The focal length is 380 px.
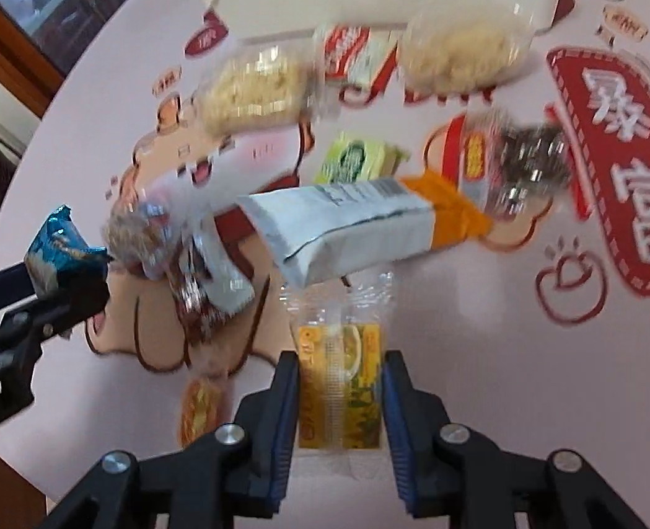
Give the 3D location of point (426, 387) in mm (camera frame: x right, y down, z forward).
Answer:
(50, 61, 177)

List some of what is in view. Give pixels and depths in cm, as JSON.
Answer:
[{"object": "yellow packet", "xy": [339, 370], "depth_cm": 11.3}]

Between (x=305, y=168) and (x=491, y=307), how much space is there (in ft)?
0.47

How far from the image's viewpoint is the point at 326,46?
265 millimetres

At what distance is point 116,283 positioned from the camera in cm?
25.5

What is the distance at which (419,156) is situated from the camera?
0.22 metres

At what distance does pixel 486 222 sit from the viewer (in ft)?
0.64

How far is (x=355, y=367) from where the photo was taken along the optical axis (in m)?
0.11

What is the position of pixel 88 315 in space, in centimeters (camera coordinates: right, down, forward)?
(-10.3, 2.2, 14.1)

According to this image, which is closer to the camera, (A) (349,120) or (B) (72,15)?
(A) (349,120)

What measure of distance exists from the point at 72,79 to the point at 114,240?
42.8 centimetres

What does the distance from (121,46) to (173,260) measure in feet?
1.39

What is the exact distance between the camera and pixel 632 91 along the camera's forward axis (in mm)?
197

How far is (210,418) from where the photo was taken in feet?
0.61

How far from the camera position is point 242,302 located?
20.3cm

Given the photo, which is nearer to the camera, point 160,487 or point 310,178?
point 160,487

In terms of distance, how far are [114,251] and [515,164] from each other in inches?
10.20
